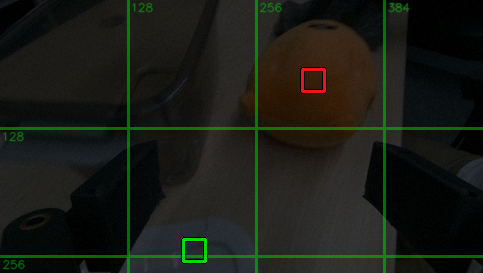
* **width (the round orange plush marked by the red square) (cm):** 11.3
